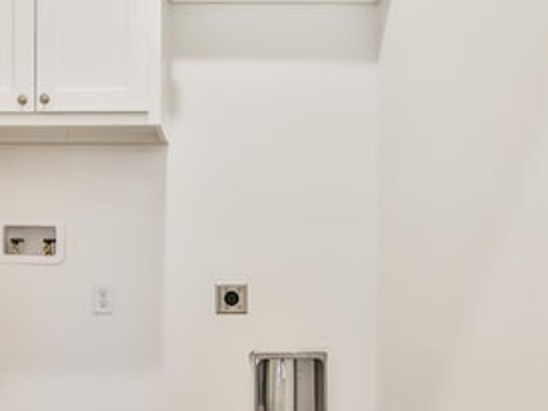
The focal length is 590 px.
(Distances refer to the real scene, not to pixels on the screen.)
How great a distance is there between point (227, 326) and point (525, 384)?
1.14 meters

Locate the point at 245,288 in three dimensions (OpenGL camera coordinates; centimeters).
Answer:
(-11, -31, -215)

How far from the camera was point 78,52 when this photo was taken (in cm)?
171

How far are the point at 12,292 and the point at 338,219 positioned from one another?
1.22m

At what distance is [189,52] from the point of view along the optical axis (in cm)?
215

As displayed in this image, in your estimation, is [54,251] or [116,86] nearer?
[116,86]

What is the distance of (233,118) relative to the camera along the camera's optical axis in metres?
2.16

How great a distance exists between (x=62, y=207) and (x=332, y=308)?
1052 mm

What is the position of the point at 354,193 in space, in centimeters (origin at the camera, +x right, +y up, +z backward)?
(28, 4, -222)

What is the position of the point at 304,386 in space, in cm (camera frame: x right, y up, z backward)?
(10, -67, -221)

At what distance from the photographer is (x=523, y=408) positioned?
1220 mm

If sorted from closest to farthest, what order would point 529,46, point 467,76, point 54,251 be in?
point 529,46
point 467,76
point 54,251

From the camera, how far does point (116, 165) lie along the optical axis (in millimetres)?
2108

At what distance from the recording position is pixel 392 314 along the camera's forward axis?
2.04m

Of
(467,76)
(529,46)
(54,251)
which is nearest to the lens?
(529,46)

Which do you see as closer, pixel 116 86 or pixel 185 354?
pixel 116 86

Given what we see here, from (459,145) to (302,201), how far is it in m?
0.74

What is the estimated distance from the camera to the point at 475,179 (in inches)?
57.5

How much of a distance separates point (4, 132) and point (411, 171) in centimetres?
130

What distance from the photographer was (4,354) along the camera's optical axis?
2.03 meters

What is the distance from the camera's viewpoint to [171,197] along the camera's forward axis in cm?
213

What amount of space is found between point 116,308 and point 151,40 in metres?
0.96

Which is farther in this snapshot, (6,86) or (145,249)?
(145,249)
